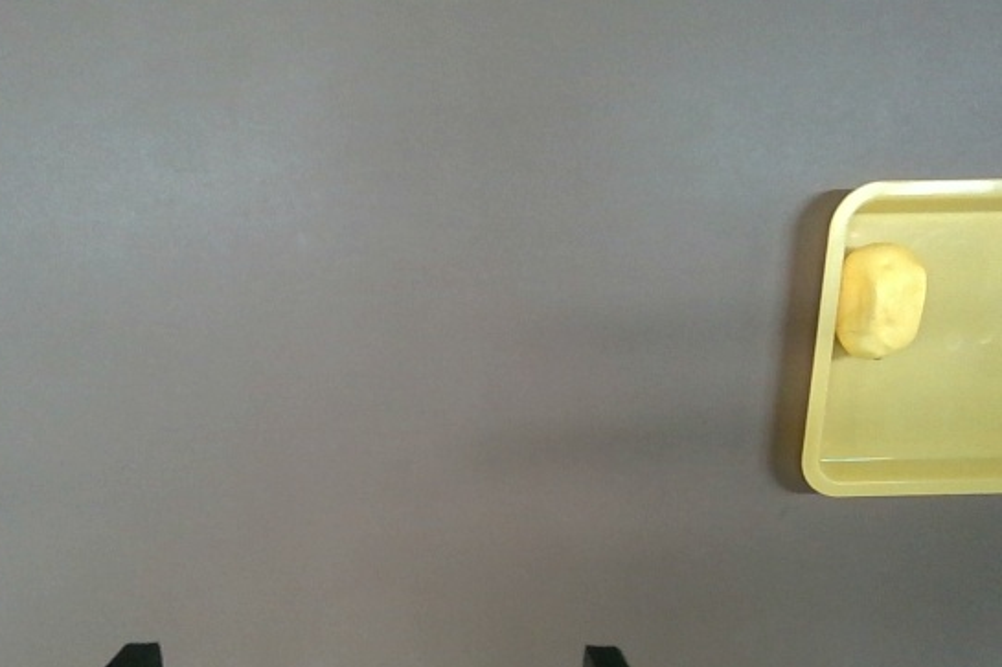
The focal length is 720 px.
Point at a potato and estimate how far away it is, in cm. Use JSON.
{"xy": [881, 302], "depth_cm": 55.4}
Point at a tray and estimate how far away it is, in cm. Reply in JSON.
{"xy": [910, 425], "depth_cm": 61.2}
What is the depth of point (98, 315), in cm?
58.7
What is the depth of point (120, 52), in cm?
53.8
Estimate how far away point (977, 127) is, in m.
0.552
